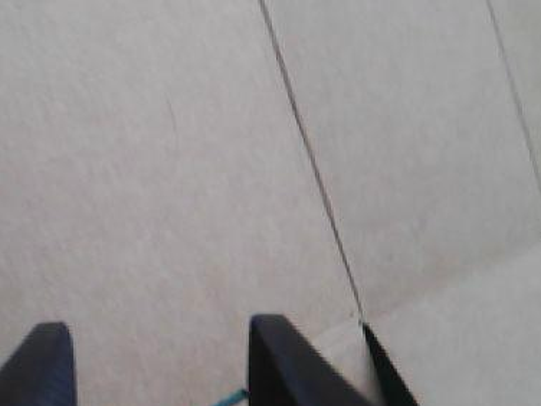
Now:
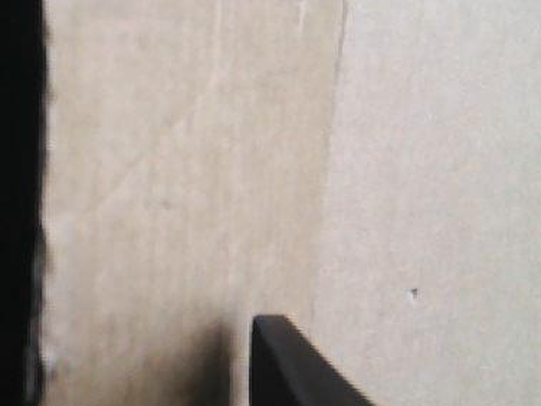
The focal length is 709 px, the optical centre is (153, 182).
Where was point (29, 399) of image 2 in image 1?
on the gripper
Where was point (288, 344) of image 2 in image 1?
on the gripper
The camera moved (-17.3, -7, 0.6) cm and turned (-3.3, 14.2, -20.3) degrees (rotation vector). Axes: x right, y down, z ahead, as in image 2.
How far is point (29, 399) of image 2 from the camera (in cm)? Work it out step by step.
In image 1: it moves with the camera, so can't triangulate
Depth ≈ 8.9 cm
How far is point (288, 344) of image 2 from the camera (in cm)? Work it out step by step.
In image 1: it moves with the camera, so can't triangulate
Depth ≈ 10.3 cm
